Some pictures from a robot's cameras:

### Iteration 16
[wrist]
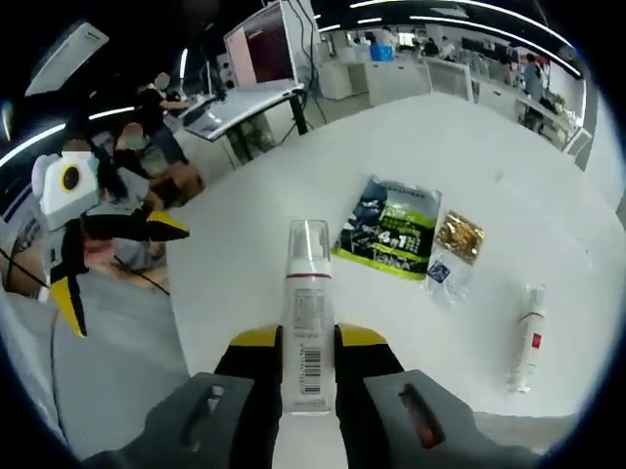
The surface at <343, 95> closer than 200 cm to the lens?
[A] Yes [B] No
B
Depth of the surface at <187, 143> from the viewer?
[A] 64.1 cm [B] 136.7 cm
B
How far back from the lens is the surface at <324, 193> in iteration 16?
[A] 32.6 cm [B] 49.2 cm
A
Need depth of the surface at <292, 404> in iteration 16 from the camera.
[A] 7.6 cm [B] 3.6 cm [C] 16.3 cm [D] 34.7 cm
A

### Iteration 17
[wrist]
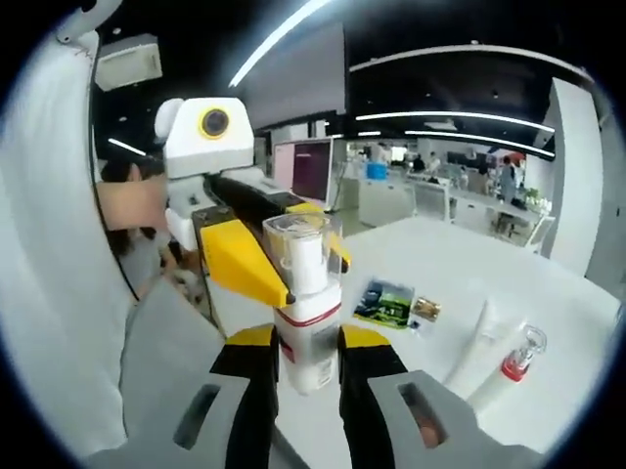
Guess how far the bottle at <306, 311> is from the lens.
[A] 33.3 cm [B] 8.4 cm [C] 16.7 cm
B
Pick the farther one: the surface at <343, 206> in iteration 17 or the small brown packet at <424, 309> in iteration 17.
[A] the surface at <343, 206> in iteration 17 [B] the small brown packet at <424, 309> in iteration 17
A
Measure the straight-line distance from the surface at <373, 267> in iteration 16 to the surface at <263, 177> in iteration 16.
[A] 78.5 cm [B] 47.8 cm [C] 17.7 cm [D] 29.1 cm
D
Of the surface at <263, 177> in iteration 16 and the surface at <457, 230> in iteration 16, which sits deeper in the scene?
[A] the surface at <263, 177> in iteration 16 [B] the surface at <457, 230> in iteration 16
A
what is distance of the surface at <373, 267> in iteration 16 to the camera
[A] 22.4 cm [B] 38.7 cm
A
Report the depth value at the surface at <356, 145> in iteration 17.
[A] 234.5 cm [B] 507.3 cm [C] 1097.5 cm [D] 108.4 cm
B
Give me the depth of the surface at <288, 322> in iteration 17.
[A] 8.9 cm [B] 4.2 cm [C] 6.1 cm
A
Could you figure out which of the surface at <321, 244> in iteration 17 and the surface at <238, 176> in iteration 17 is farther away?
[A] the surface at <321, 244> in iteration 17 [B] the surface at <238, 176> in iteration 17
B
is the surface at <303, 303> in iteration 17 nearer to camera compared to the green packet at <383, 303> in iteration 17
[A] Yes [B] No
A
